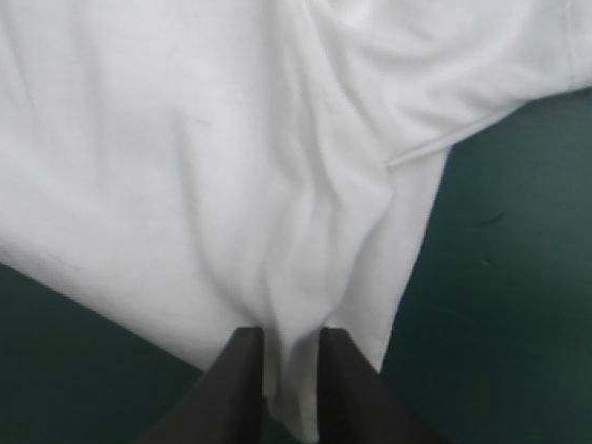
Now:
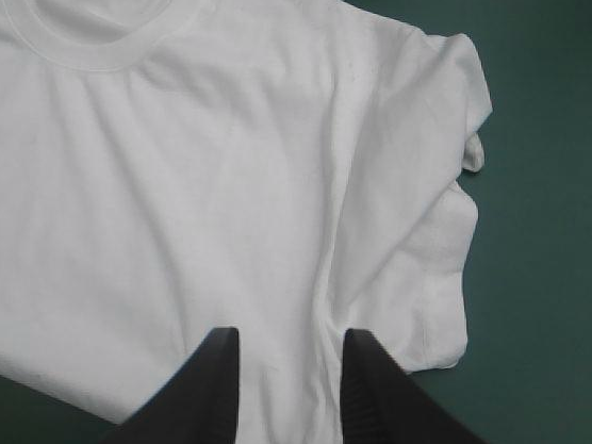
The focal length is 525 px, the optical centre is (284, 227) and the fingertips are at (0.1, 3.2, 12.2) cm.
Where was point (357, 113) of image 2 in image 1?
out of view
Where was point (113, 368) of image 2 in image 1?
out of view
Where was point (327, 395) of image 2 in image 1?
[315, 176]
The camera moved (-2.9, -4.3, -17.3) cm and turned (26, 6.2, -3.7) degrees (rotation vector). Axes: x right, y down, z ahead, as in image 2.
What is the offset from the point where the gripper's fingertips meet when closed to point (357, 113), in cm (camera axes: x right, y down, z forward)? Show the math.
In image 1: out of view, so can't triangulate
Depth ≈ 34.5 cm
Right of the camera = (x − centre x) × depth / focal length = (357 − 284) × 34.5 / 525 = 4.8 cm
Down from the camera = (y − centre y) × depth / focal length = (113 − 227) × 34.5 / 525 = -7.5 cm
Offset = (right, down, depth) − fingertips = (4.8, -7.5, 34.5) − (0.1, 3.2, 12.2) = (4.7, -10.7, 22.3) cm
Between the fingers? no
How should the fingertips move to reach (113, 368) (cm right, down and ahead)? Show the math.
In image 1: out of view, so can't triangulate
Depth ≈ 31.6 cm
Right of the camera = (x − centre x) × depth / focal length = (113 − 284) × 31.6 / 525 = -10.3 cm
Down from the camera = (y − centre y) × depth / focal length = (368 − 227) × 31.6 / 525 = 8.5 cm
Offset = (right, down, depth) − fingertips = (-10.3, 8.5, 31.6) − (0.1, 3.2, 12.2) = (-10.4, 5.3, 19.4) cm
Between the fingers? no
